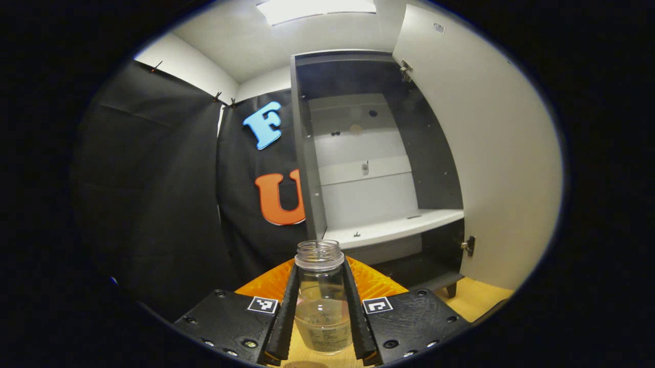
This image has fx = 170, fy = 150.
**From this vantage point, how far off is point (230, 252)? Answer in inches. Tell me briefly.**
Depth: 30.5 in.

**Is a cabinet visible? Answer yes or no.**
yes

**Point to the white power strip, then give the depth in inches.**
I can't see the white power strip here.

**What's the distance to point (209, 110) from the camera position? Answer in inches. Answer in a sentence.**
I'd estimate 31.6 in.

